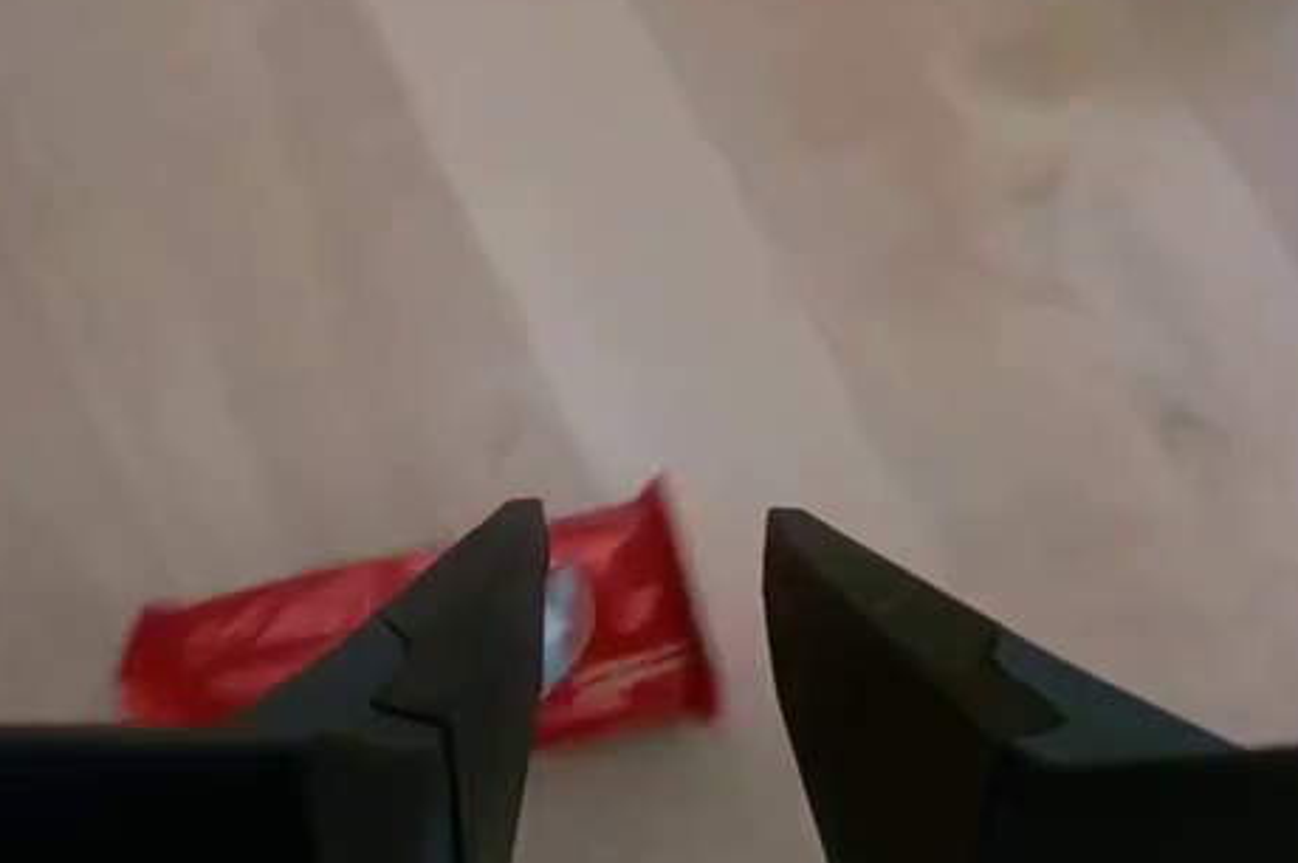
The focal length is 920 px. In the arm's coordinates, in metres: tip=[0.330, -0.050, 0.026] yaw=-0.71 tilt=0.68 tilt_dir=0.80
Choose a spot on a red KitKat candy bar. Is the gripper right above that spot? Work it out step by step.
Red KitKat candy bar: at (218, 647)
Going straight down, the gripper lands at: (650, 559)
Offset right in the image ≈ -0.058 m
Offset up in the image ≈ -0.012 m
Image right, in the arm's axes = (cos(yaw), sin(yaw)) = (cos(-0.71), sin(-0.71)) = (0.758, -0.652)
Image up, in the arm's axes = (-sin(yaw), cos(yaw)) = (0.652, 0.758)
Move = offset right × image right + offset up × image up = -0.058 × (0.758, -0.652) + (-0.012) × (0.652, 0.758) = (-0.052, 0.029) m
Target = tip + move = (0.330, -0.050) + (-0.052, 0.029) = (0.278, -0.021) m
Distance to move = √((-0.052)² + 0.029²) = 0.060 m
Lined up (within 0.02 m)? 0.060 ≥ 0.02, so no
